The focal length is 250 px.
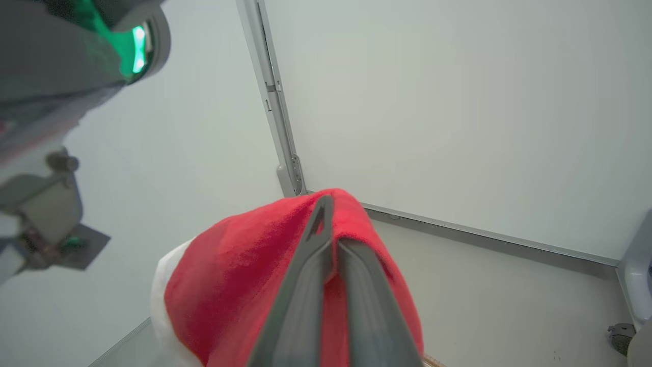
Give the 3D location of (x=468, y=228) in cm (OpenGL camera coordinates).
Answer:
(40.3, -12.5, -70.6)

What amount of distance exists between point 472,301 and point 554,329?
0.161 meters

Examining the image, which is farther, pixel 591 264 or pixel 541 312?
pixel 591 264

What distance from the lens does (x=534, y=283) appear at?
0.603 meters

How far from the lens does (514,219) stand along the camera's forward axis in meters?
0.623

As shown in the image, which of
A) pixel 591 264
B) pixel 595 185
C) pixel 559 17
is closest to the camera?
pixel 559 17

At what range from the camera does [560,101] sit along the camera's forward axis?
0.472m

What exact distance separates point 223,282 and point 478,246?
80.1 centimetres

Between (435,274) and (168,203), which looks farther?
(435,274)

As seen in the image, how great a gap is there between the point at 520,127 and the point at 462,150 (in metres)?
0.126

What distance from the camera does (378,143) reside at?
742mm

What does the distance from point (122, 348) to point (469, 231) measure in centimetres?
93.0

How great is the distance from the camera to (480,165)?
0.612m

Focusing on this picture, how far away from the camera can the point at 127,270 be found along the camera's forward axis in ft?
1.770

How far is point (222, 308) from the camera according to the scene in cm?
12.3

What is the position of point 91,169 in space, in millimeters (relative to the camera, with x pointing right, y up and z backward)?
(-448, 27, -458)

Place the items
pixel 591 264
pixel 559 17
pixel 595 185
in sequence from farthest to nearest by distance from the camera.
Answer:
pixel 591 264, pixel 595 185, pixel 559 17

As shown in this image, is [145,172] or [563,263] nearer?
[145,172]

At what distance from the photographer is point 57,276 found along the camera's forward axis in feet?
1.452

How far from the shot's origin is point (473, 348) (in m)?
0.504

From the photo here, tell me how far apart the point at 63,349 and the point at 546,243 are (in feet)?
3.626

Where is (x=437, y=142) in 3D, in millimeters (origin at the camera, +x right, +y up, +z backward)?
(287, 107, -645)

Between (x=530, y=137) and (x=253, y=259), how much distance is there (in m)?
0.640
